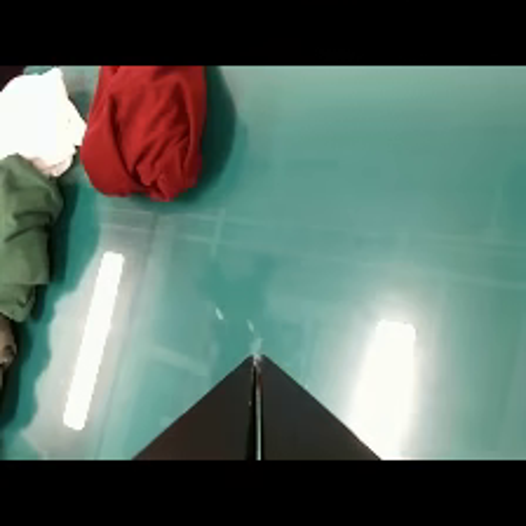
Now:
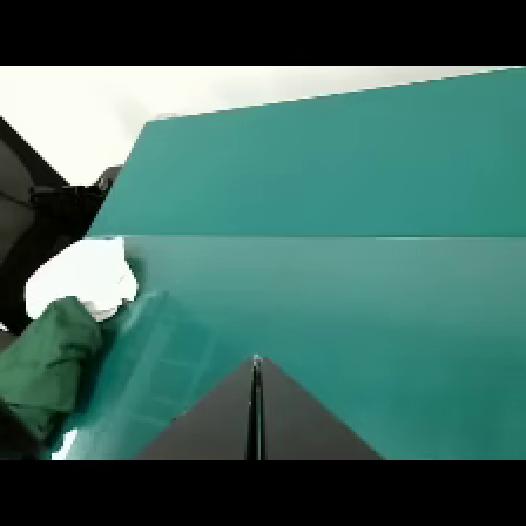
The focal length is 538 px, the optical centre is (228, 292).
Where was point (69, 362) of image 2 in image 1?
[29, 232]
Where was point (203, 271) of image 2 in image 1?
hidden
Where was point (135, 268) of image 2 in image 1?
[79, 106]
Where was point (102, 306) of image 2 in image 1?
[51, 161]
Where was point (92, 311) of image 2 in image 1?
[43, 167]
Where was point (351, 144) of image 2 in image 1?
out of view
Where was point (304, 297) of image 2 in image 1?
[269, 115]
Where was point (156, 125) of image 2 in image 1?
out of view
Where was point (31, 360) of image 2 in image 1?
out of view
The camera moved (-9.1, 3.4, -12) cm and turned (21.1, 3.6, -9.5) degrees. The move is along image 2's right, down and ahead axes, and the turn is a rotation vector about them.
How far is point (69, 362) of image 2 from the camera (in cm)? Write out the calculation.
In image 1: (29, 232)
Lens distortion: small
Without the rotation = (29, 232) rotated by (-21.1, -3.6, 9.5) degrees = (-18, 397)
Parallax in x = -18 - 69 = -87 px
Pixels from centre = -18 - 228 = -246 px
Depth = (focal length * move right - pixels from centre * move ahead) / parallax = (538 * (-9.1) - (-246) * (-12)) / (-87) = (-4895.8 - 2952) / (-87) = -7847.8 / (-87) = 90.2 cm
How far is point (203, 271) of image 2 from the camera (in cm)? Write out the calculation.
In image 1: hidden, so can't triangulate
Depth by eye: about 92.8 cm
